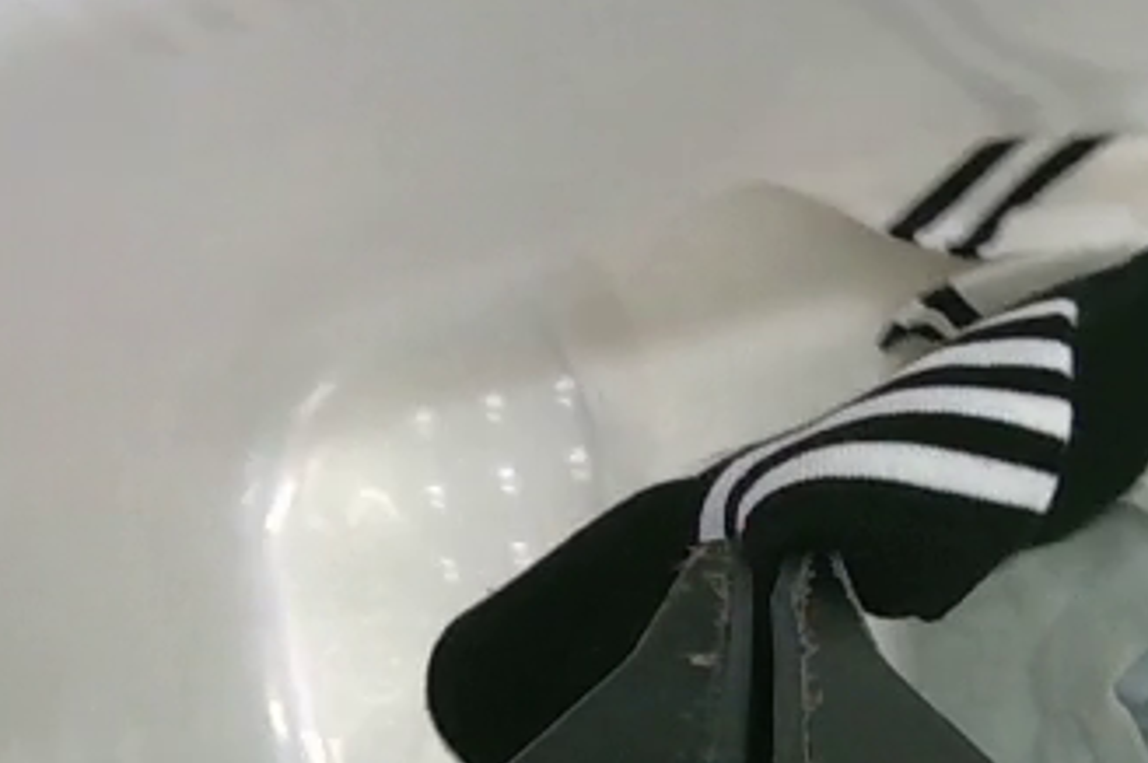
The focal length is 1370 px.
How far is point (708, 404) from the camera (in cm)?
31.0
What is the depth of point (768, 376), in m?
0.31
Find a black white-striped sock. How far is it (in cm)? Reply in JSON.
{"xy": [1023, 428], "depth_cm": 14.8}
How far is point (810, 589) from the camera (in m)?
0.13
